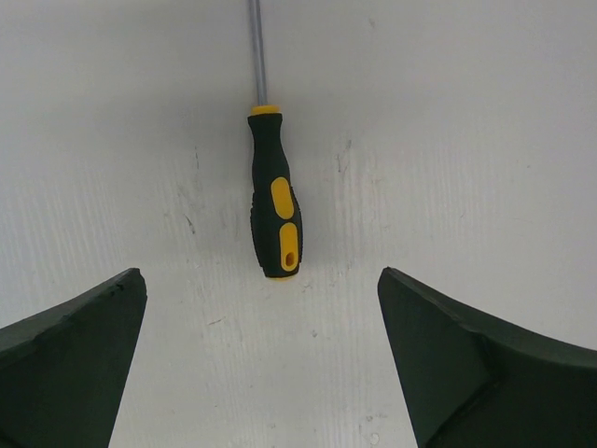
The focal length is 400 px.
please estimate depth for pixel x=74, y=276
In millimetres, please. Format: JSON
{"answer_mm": 255}

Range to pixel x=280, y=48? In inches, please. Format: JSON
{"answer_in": 9.2}

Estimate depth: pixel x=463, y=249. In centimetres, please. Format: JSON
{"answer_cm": 27.0}

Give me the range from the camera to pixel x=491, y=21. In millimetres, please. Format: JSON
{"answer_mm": 240}

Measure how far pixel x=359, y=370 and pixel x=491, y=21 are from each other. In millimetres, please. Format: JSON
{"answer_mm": 233}

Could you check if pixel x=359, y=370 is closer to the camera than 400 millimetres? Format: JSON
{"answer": true}

